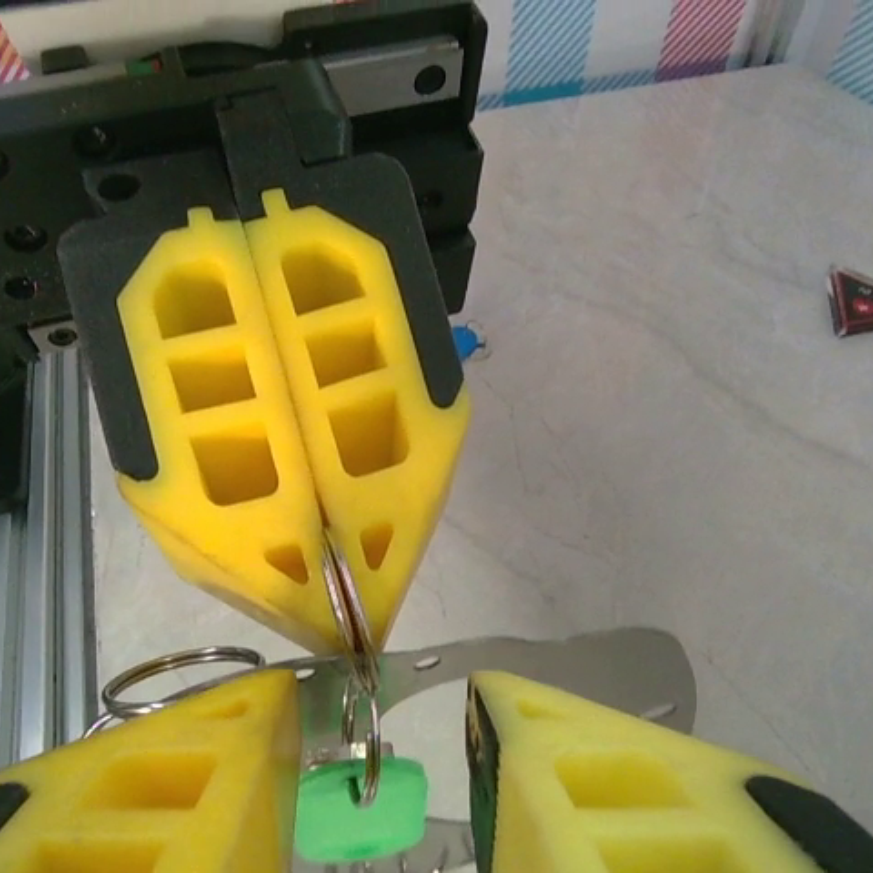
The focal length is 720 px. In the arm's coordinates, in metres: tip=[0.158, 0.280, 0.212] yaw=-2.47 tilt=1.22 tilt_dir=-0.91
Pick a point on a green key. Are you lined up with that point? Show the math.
Green key: pixel (337, 832)
Where the gripper would land if lowered straight down: (383, 768)
Gap right in the image ≈ -0.007 m
Gap up in the image ≈ -0.007 m
Image right, in the arm's axes = (cos(yaw), sin(yaw)) = (cos(-2.47), sin(-2.47)) = (-0.783, -0.622)
Image up, in the arm's axes = (-sin(yaw), cos(yaw)) = (0.622, -0.783)
Move = gap right × image right + gap up × image up = -0.007 × (-0.783, -0.622) + (-0.007) × (0.622, -0.783) = (0.001, 0.010) m
Target = tip + move = (0.158, 0.280) + (0.001, 0.010) = (0.159, 0.290) m
Length of the move = √(0.001² + 0.010²) = 0.010 m
Lined up (within 0.02 m)? 0.010 < 0.02, so yes
